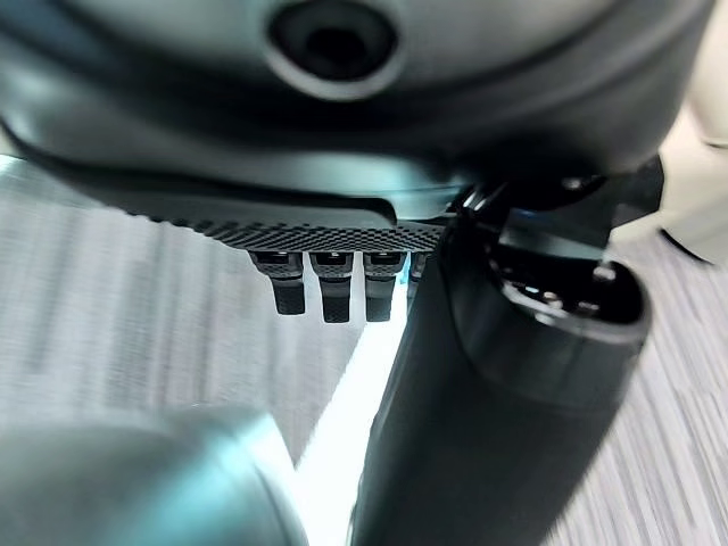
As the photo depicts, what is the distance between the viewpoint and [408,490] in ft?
0.248

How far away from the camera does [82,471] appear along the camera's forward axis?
14.0 centimetres

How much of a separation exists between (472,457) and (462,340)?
0.025m

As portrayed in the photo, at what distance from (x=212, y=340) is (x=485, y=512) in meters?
0.659

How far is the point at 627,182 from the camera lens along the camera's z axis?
6.5 centimetres

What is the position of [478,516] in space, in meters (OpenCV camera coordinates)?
(0.021, 0.049, 0.073)

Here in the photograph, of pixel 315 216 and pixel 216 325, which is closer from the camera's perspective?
pixel 315 216

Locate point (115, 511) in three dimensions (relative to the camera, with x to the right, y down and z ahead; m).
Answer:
(-0.097, 0.082, 0.126)

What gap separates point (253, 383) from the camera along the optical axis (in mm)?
622

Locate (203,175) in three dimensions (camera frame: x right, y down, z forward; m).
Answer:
(-0.032, -0.020, 0.062)

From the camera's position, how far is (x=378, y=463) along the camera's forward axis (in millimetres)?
84

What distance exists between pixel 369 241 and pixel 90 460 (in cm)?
16.1

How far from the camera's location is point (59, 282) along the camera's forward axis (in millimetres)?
620

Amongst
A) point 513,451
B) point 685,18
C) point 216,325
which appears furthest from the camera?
point 216,325

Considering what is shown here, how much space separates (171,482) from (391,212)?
151mm

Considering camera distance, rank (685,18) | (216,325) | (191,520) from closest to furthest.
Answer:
(685,18) < (191,520) < (216,325)

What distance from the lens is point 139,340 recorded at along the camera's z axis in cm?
61.7

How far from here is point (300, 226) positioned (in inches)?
3.12

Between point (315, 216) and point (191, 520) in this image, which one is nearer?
point (315, 216)

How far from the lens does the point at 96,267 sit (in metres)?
0.640

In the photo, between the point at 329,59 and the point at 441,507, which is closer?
the point at 329,59

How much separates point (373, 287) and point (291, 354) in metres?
0.537

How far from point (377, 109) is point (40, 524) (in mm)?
174
